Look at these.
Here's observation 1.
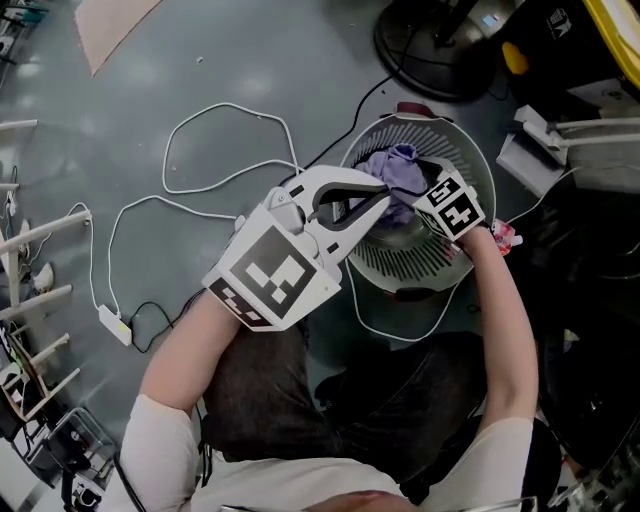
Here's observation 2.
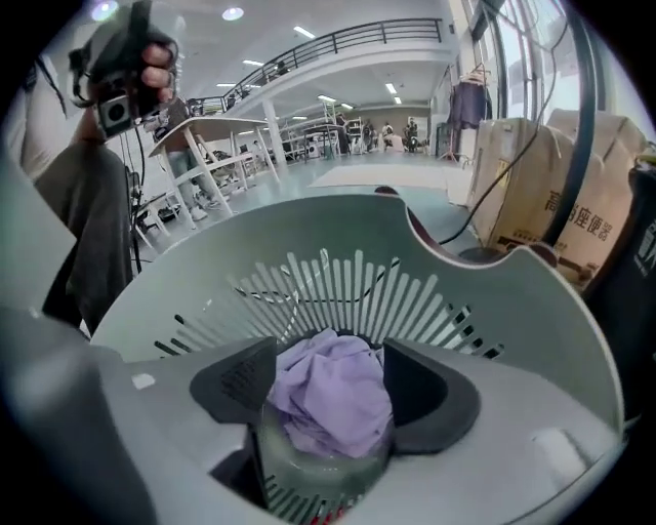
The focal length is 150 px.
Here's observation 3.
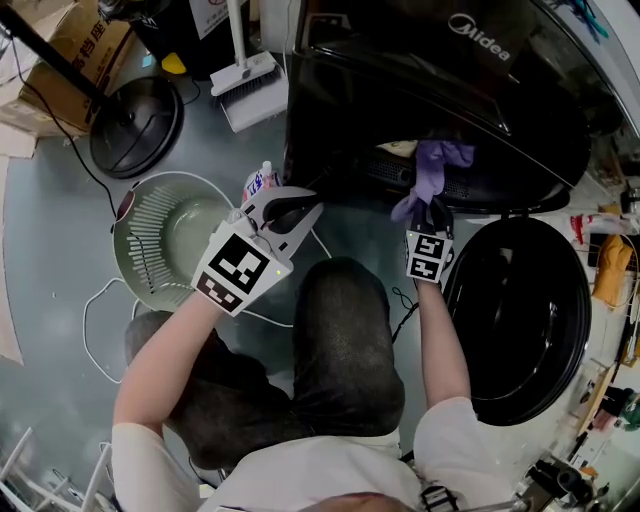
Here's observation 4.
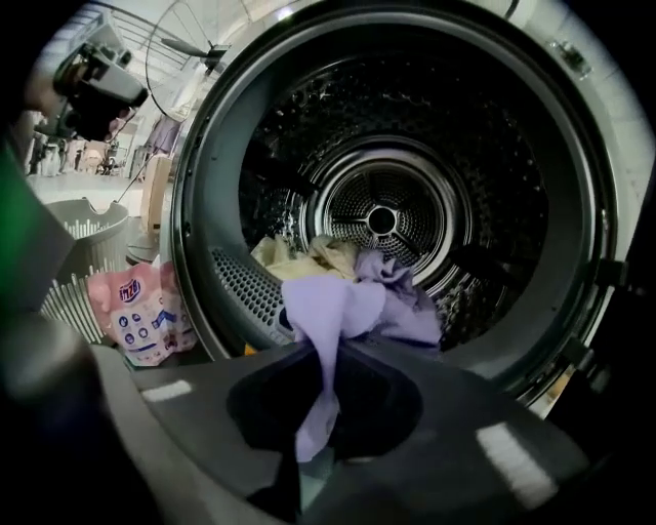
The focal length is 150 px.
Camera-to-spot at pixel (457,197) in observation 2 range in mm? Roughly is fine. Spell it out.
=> Seven hundred seventy-seven millimetres.
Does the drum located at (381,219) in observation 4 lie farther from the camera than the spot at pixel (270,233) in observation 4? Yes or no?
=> Yes.
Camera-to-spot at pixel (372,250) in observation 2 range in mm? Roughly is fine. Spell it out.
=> One hundred fifty-one millimetres.
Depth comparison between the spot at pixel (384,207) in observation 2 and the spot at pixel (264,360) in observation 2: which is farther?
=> The spot at pixel (384,207) in observation 2.
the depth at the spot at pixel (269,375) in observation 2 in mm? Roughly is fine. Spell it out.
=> Seventy-nine millimetres.
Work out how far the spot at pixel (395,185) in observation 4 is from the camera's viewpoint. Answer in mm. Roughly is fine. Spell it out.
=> Five hundred one millimetres.
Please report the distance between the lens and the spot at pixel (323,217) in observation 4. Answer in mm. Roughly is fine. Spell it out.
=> Six hundred three millimetres.
